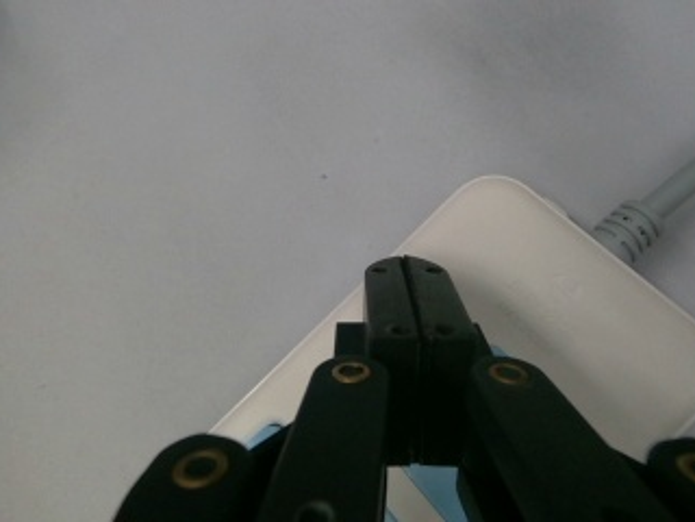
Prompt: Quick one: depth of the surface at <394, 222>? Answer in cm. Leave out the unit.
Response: 15.0

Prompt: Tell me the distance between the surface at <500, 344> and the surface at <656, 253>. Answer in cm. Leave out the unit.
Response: 5.9

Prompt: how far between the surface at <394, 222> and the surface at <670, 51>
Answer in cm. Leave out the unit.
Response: 9.8

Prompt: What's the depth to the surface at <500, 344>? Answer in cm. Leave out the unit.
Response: 10.5

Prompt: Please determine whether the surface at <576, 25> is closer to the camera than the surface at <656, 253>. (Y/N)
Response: N

